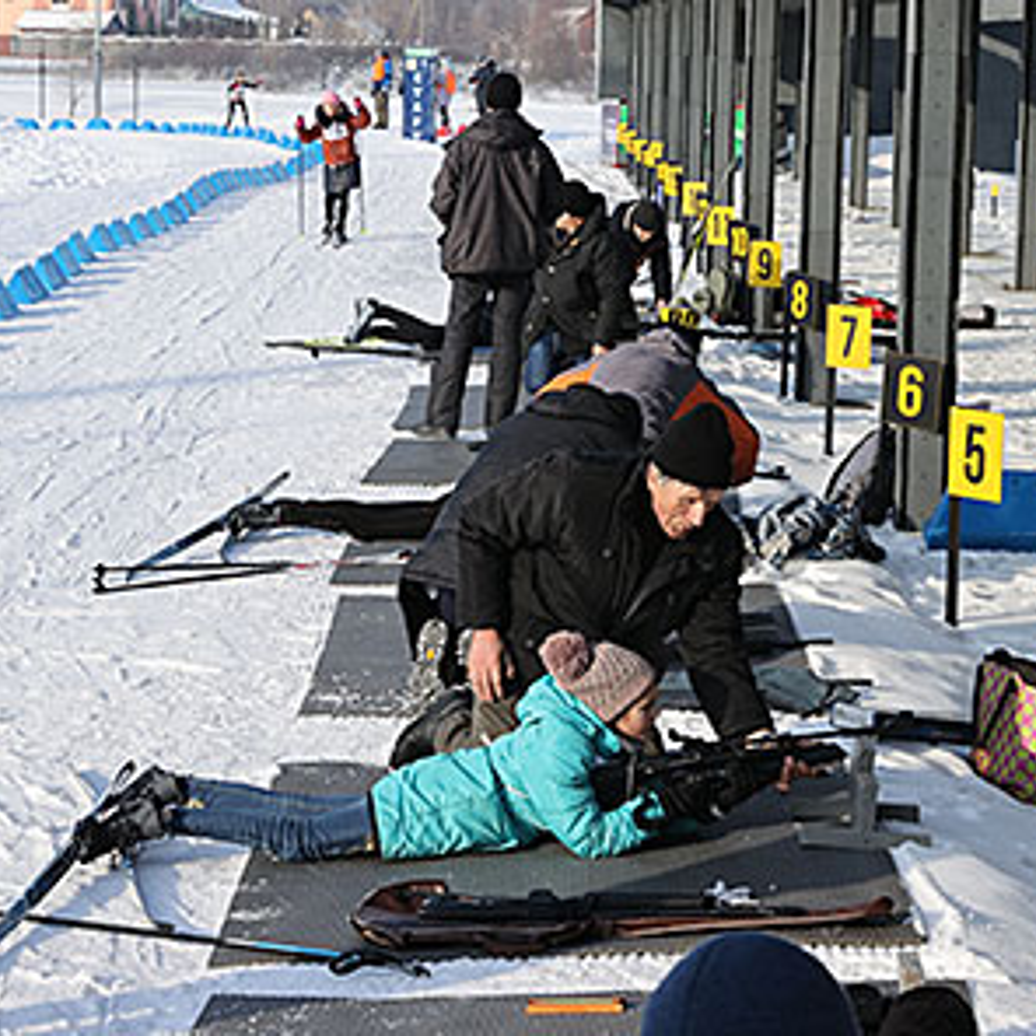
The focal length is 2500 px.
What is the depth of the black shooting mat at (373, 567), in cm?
1106.2
